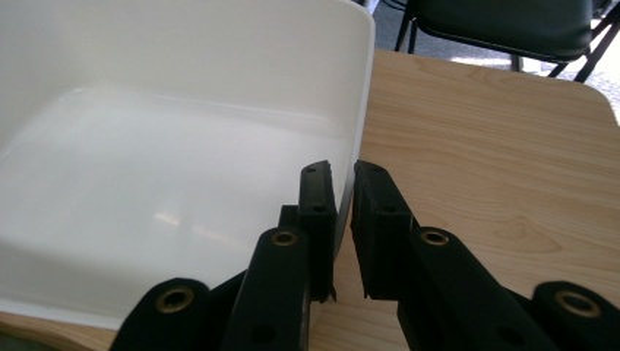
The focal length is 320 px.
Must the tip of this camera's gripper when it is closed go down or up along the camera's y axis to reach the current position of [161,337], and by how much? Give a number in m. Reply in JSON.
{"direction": "down", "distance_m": 0.019}

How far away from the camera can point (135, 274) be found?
0.18 m

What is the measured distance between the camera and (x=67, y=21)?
0.24 meters

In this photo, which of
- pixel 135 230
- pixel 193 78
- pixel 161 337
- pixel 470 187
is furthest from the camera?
pixel 193 78

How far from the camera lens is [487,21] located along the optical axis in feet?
2.34

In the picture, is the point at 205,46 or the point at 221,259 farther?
the point at 205,46

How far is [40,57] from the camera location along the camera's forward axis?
247 millimetres

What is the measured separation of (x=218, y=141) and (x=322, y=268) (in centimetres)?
18.9

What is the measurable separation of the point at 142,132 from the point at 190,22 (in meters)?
0.09

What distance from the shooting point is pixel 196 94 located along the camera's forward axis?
0.27 metres

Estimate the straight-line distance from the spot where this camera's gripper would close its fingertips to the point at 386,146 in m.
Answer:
0.15

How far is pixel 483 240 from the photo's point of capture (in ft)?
0.65

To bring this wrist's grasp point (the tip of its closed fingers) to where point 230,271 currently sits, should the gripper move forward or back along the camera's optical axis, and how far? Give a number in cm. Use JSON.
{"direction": "forward", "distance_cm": 7.2}

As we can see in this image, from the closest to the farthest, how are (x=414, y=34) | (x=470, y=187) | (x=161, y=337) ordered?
1. (x=161, y=337)
2. (x=470, y=187)
3. (x=414, y=34)

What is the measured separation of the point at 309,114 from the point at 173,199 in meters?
0.12

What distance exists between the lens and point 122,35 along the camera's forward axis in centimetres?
24.4

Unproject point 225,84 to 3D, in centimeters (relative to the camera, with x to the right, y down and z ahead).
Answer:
(-6.7, -7.3, 25.5)

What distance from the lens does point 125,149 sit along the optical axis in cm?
23.9

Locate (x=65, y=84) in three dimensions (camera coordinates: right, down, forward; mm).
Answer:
(-206, -77, 266)

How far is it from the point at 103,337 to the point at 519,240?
0.25 m

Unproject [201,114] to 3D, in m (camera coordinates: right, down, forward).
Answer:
(-0.090, -0.050, 0.263)

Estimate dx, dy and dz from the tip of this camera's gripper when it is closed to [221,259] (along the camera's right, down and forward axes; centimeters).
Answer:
(-6.1, 4.4, 7.6)

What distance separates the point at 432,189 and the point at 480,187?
34mm

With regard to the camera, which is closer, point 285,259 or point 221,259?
point 285,259

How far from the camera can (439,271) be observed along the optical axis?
61 mm

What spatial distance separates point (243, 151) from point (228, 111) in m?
0.05

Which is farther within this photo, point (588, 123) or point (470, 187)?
point (588, 123)
